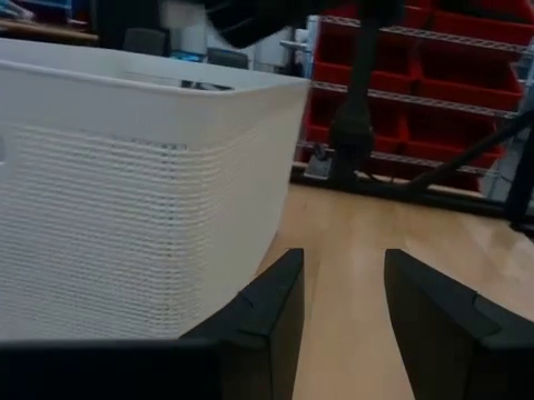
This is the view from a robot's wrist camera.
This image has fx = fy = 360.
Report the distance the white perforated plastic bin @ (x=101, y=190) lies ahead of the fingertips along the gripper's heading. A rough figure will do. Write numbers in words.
nine centimetres
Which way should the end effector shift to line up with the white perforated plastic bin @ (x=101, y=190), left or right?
left
